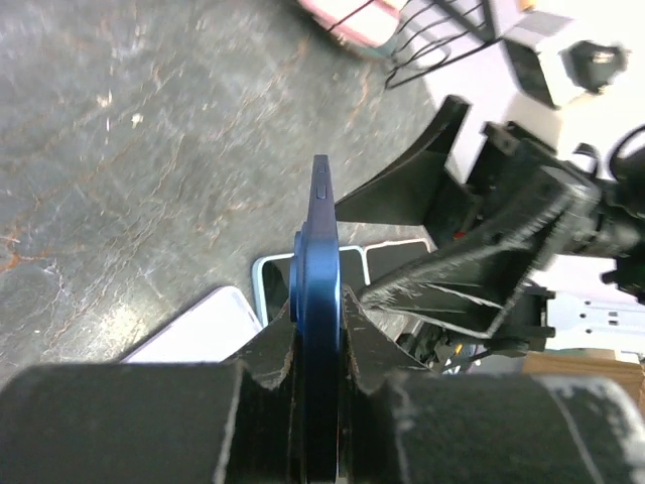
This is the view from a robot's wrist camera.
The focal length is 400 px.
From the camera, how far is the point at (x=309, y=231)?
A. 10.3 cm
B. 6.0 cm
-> A
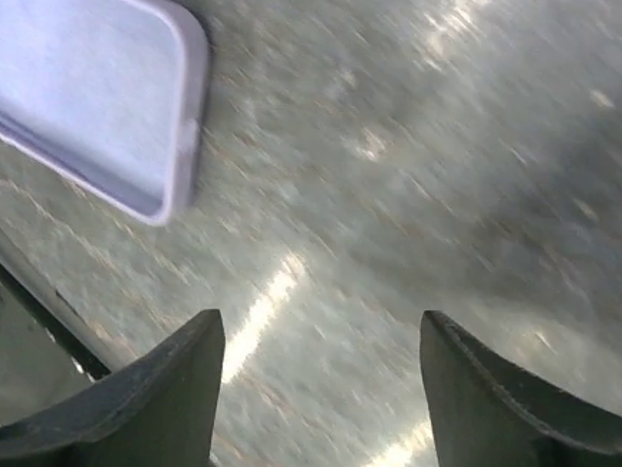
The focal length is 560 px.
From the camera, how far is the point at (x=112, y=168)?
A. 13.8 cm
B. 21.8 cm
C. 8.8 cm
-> B
